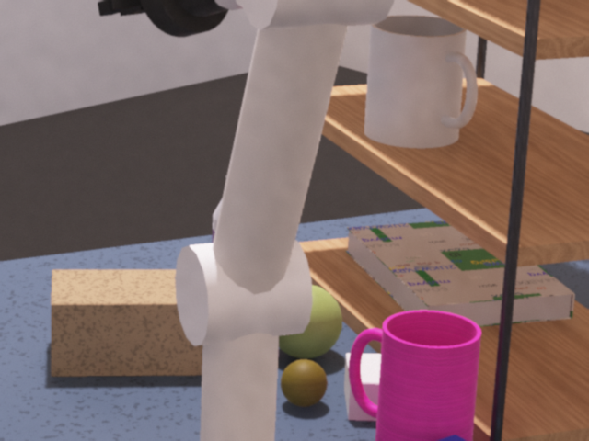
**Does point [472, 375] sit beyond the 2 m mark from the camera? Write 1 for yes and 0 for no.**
0

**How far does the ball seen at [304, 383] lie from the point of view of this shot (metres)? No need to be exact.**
approximately 1.5 m

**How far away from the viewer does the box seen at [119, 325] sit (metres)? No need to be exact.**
approximately 1.6 m

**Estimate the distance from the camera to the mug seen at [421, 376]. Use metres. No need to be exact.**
approximately 1.4 m

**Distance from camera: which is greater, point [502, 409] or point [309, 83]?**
point [502, 409]

